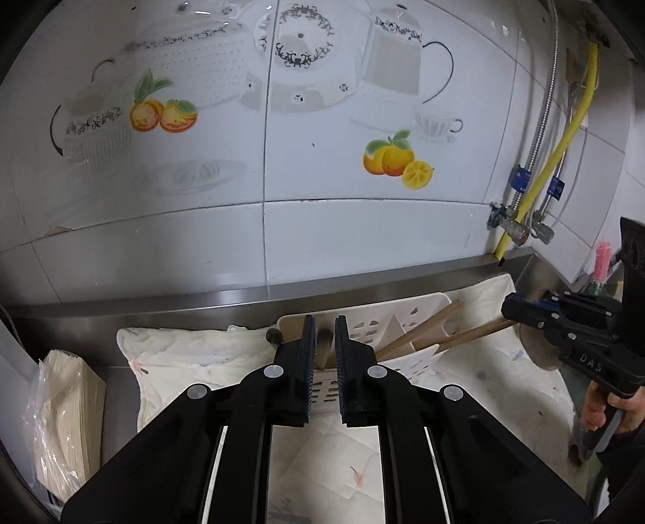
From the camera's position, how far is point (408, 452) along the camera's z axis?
43 mm

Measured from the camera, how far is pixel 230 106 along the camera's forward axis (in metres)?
0.168

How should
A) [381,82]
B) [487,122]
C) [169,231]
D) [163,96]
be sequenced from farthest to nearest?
1. [487,122]
2. [169,231]
3. [381,82]
4. [163,96]

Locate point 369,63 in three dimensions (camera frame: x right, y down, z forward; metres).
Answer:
(0.041, -0.182, 0.174)

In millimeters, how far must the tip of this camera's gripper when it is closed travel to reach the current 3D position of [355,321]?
133

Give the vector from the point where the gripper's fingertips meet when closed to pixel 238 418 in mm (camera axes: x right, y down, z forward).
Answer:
(-23, 8, -77)

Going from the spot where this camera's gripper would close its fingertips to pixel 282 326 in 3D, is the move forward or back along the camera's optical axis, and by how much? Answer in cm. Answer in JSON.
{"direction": "forward", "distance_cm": 8.9}

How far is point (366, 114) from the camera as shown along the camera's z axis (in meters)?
0.208

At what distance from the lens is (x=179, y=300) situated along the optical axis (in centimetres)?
25.6

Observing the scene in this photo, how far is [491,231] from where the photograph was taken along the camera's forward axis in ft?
1.278

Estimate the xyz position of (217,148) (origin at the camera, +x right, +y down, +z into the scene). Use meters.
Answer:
(-0.095, -0.098, 0.187)

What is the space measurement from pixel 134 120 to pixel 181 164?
6.6cm

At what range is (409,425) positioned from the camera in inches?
2.03

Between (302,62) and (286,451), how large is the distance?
40.2cm

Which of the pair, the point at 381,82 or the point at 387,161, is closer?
the point at 381,82

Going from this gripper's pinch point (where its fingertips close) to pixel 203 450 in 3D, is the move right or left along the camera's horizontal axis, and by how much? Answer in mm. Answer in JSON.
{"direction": "left", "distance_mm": 33}

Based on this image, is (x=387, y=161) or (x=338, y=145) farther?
(x=387, y=161)

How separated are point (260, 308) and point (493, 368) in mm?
403

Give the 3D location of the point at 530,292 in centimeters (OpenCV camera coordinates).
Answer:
(54.7, 8.6, 48.9)

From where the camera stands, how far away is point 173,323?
0.811ft

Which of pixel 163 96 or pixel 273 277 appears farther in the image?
pixel 273 277

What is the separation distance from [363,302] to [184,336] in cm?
23.4

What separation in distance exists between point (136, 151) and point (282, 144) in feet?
0.451

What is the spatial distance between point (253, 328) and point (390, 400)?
252mm

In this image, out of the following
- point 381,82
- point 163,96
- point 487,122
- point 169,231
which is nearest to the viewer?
point 163,96

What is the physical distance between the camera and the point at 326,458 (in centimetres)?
22.5

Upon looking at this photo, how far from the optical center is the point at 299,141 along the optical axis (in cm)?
20.8
